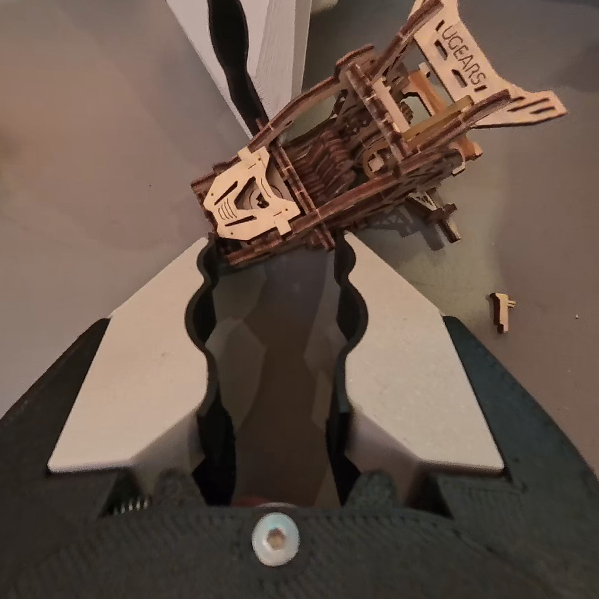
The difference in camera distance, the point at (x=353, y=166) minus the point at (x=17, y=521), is 68 mm.
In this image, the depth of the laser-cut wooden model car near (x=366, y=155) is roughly 119 mm.
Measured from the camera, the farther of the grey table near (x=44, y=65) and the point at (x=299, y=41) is the grey table near (x=44, y=65).
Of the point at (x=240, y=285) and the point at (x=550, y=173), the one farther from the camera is the point at (x=550, y=173).
